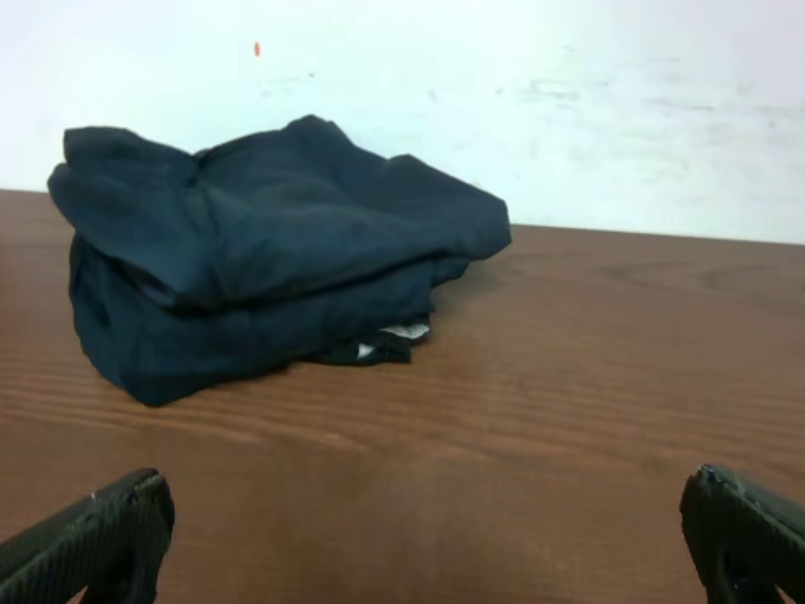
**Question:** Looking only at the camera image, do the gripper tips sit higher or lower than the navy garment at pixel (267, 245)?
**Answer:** In the camera image, the gripper tips appear lower than the navy garment at pixel (267, 245).

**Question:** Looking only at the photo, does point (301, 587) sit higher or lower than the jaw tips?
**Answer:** In the photo, point (301, 587) appears lower than the jaw tips.

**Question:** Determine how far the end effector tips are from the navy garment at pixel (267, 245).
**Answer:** 8.9in from the fingertips.

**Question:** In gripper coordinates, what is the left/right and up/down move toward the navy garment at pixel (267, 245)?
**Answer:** Move 3.4in left and 1.2in down.

